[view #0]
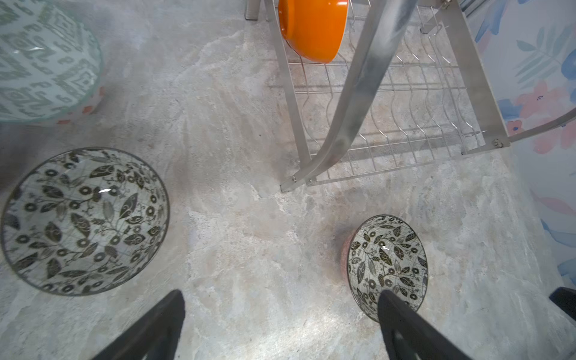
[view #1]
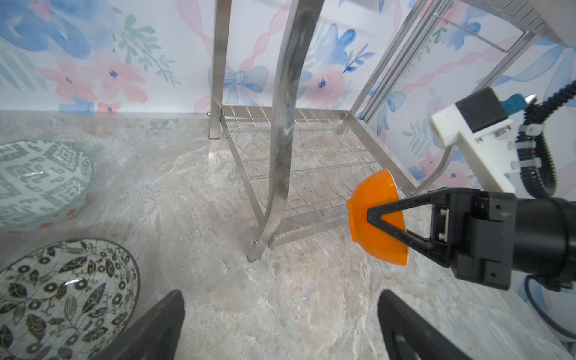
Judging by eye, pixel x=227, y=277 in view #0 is 24.5 cm from the camera.
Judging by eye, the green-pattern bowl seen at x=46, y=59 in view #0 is 22.0 cm from the camera.
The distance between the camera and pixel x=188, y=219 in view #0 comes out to 24.5 cm.
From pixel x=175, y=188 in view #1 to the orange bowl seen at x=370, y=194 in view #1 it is 30.4 cm.
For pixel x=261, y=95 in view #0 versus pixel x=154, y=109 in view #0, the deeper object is pixel x=261, y=95 in view #0.
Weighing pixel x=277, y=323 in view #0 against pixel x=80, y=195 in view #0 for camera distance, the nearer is pixel x=80, y=195 in view #0.
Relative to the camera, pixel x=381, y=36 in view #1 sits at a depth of 56.8 cm.
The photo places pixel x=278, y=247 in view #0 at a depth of 26.9 cm.
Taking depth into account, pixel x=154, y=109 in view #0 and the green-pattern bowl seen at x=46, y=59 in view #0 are 10.9 cm apart.
